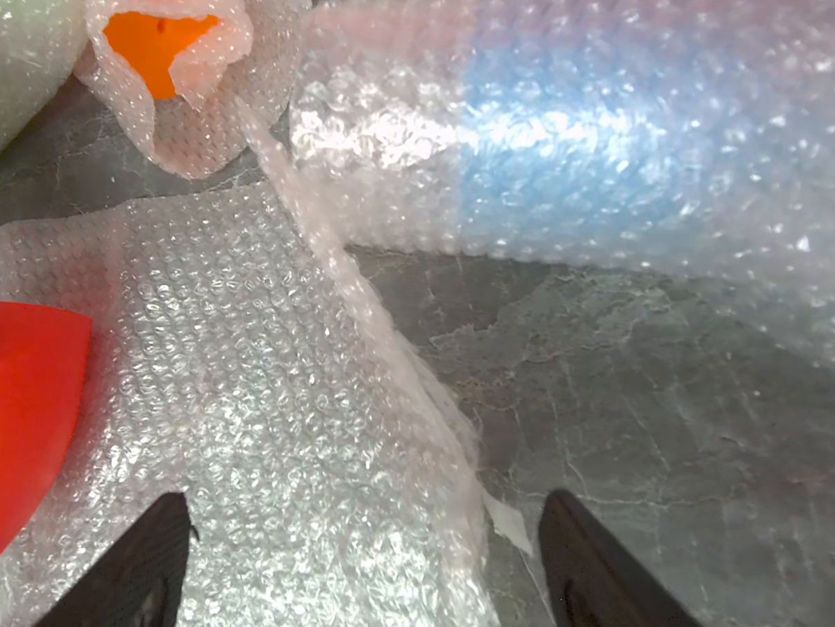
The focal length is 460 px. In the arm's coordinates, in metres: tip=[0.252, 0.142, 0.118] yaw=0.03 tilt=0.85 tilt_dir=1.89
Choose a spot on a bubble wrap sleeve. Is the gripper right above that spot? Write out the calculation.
Bubble wrap sleeve: pixel (597, 142)
Going straight down, the gripper lands at: (440, 479)
Error right in the image ≈ 0.062 m
Error up in the image ≈ 0.092 m
Image right, in the arm's axes = (cos(yaw), sin(yaw)) = (cos(0.03), sin(0.03)) = (1.000, 0.030)
Image up, in the arm's axes = (-sin(yaw), cos(yaw)) = (-0.030, 1.000)
Move = error right * image right + error up * image up = 0.062 * (1.000, 0.030) + 0.092 * (-0.030, 1.000) = (0.059, 0.094) m
New position = tip + move = (0.252, 0.142) + (0.059, 0.094) = (0.311, 0.236) m
Length of the move = sqrt(0.059^2 + 0.094^2) = 0.111 m
Lined up (within 0.02 m)? 0.111 >= 0.02, so no
